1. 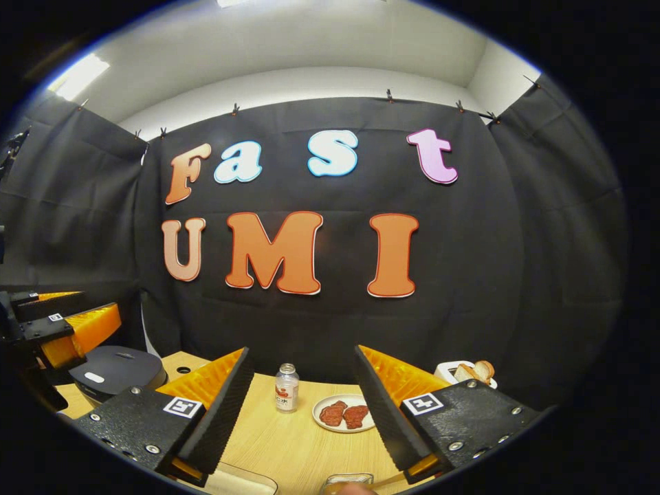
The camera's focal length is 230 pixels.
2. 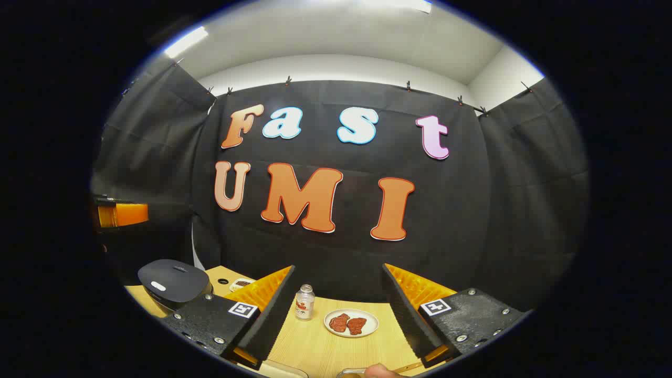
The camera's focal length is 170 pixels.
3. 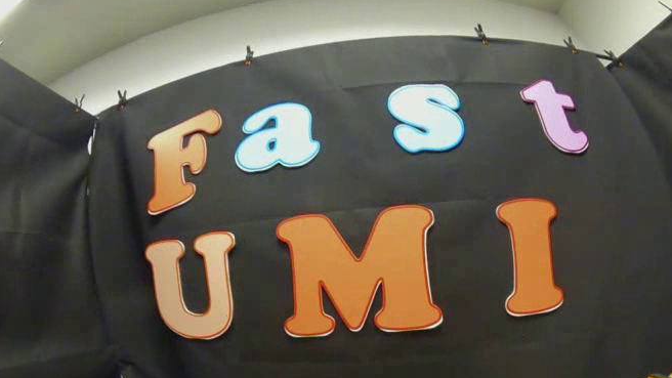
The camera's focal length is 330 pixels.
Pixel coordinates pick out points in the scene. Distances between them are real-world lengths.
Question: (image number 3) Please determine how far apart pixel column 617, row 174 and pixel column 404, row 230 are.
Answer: 64.9cm.

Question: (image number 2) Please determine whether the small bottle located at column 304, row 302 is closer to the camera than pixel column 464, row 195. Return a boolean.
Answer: True

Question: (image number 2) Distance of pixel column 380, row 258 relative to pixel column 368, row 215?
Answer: 22.7cm.

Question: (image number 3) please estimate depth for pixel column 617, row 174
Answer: 66.4cm.

